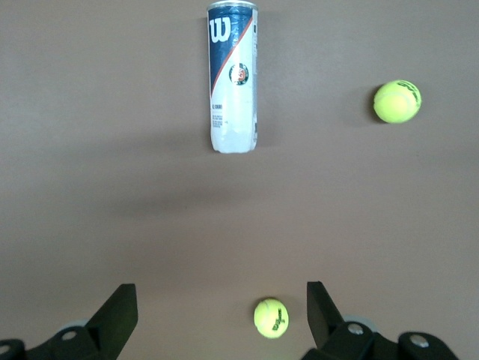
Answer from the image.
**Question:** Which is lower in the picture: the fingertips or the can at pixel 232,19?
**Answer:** The fingertips are lower in the picture.

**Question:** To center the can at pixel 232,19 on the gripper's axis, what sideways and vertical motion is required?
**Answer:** You'd move 1 millimeter right and 253 millimeters up.

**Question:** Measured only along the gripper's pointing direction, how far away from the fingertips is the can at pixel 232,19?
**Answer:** Around 261 millimeters forward.

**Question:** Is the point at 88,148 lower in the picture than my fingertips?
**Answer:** No.

